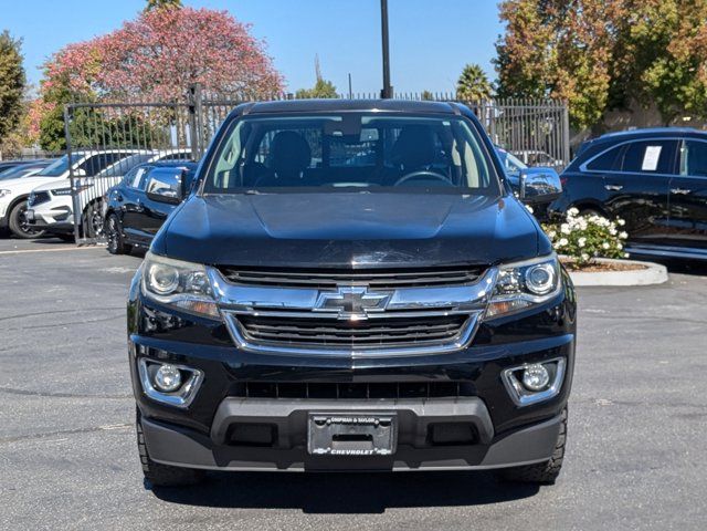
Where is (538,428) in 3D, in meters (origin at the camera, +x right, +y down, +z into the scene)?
(0.74, 0.65, 4.30)

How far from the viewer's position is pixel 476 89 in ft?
251

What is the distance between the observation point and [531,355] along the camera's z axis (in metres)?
4.23

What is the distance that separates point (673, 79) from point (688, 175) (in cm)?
3838

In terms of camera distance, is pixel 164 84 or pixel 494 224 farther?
pixel 164 84

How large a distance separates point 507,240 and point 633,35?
4837 centimetres

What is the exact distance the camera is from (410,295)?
4160mm

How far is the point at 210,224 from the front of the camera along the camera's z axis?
15.0ft

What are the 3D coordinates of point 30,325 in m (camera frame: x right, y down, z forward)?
(-3.06, 0.57, 10.18)

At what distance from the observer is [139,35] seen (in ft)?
150

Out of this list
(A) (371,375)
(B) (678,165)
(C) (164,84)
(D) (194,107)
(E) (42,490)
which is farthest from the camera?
(C) (164,84)

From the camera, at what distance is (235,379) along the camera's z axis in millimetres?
4105

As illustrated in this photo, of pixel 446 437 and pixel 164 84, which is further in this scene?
pixel 164 84

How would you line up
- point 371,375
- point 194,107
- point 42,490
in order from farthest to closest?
point 194,107 → point 42,490 → point 371,375

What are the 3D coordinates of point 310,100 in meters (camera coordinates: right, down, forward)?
(-0.25, -0.99, 6.42)

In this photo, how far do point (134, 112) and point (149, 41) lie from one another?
26184mm

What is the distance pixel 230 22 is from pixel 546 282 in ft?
143

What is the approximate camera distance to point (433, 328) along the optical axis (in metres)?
4.17

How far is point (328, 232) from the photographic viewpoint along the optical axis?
4.37 meters

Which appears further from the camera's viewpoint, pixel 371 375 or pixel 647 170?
pixel 647 170

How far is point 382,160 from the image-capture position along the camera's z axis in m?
5.72

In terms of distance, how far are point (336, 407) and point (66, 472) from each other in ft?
6.26

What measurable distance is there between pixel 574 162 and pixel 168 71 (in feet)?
110
